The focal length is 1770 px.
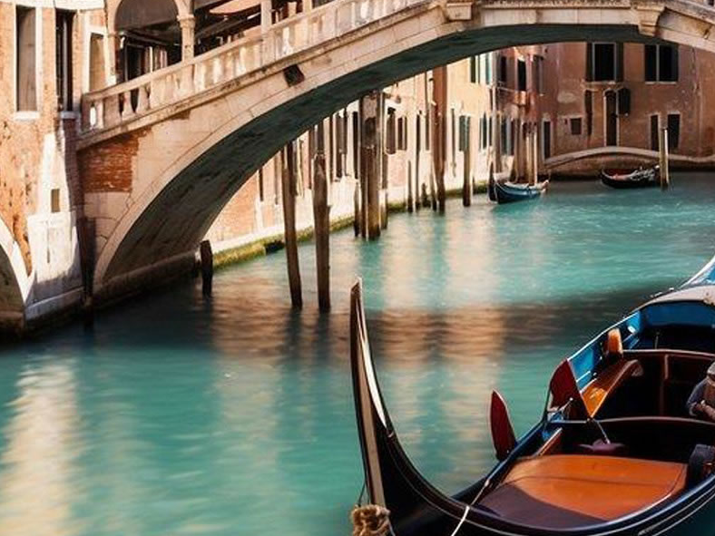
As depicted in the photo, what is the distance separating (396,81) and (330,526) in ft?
30.1

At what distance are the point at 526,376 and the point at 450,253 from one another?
8.82 m

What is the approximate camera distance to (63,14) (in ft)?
45.6

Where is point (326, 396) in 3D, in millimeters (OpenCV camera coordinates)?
(-183, 770, 10680)

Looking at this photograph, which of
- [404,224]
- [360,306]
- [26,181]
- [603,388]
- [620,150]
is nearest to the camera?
[360,306]

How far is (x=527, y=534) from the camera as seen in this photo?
17.8ft

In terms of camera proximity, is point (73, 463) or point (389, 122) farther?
point (389, 122)

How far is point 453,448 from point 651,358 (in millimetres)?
1283

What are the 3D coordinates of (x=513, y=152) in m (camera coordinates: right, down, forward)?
(3.12, -2.32, 35.45)

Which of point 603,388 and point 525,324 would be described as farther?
point 525,324

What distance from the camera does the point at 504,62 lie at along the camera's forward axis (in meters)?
34.3

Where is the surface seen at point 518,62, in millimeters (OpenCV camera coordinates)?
(3218, -4136, 35275)

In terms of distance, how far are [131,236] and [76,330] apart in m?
1.30

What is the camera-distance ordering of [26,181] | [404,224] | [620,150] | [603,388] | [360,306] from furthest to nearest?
[620,150]
[404,224]
[26,181]
[603,388]
[360,306]

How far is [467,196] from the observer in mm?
28463

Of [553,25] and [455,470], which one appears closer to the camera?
[455,470]

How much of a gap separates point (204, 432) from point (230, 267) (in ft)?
27.7

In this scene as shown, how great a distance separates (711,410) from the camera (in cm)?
727

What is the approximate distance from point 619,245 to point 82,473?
12918mm

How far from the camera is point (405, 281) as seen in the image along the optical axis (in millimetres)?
17097

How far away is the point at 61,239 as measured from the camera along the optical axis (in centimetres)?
1367

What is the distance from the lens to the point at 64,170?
13.8m

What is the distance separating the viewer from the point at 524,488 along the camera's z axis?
6.43 meters
